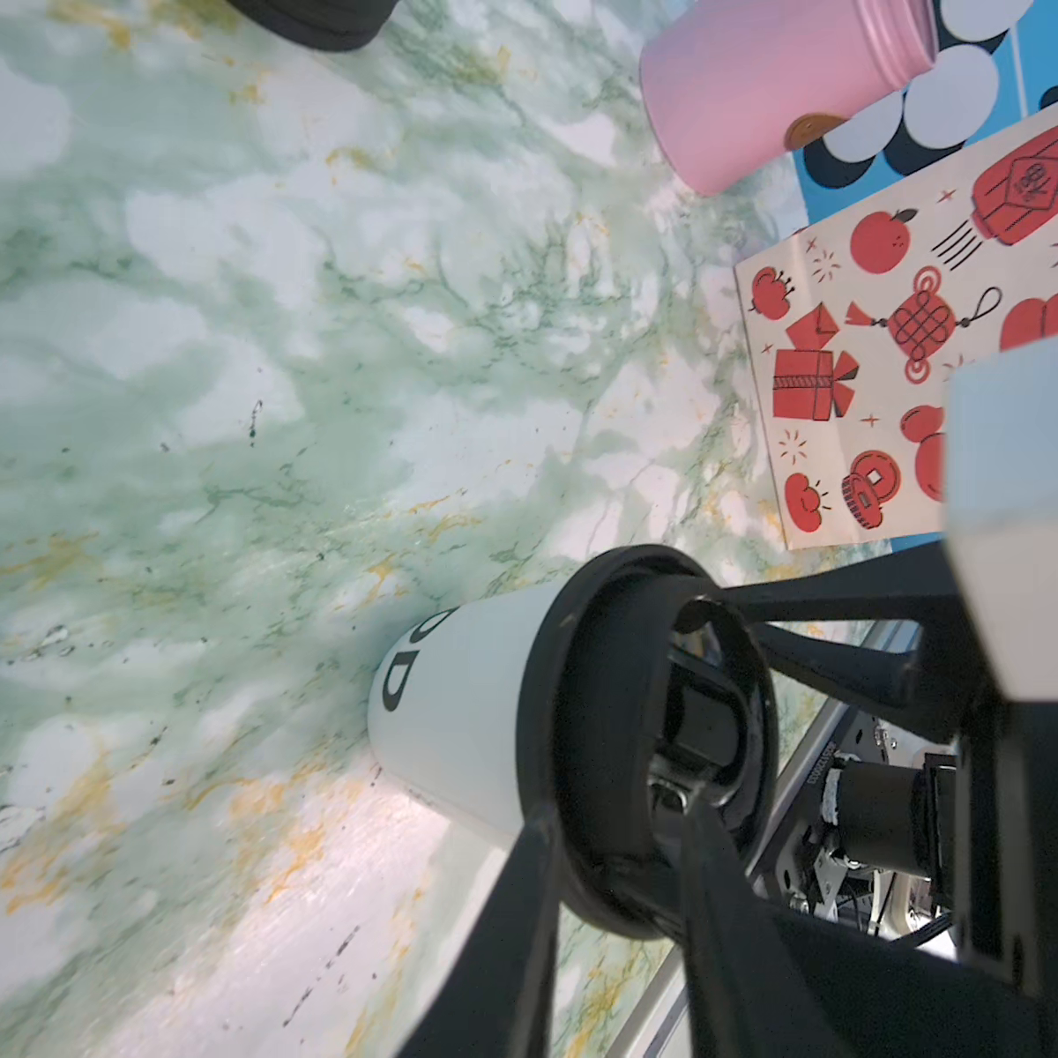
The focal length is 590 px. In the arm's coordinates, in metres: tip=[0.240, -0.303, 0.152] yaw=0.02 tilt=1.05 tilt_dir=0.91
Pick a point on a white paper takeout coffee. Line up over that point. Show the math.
White paper takeout coffee: pixel (460, 724)
Going straight down, the gripper lands at: (277, 754)
Error right in the picture ≈ 0.020 m
Error up in the picture ≈ 0.011 m
Picture right, in the arm's axes = (cos(yaw), sin(yaw)) = (cos(0.02), sin(0.02)) = (1.000, 0.020)
Picture up, in the arm's axes = (-sin(yaw), cos(yaw)) = (-0.020, 1.000)
Move = error right * picture right + error up * picture up = 0.020 * (1.000, 0.020) + 0.011 * (-0.020, 1.000) = (0.020, 0.011) m
Goal = tip + move = (0.240, -0.303) + (0.020, 0.011) = (0.260, -0.292) m
Length of the move = sqrt(0.020^2 + 0.011^2) = 0.023 m
Lined up to begin with (within 0.02 m)? 0.023 >= 0.02, so no
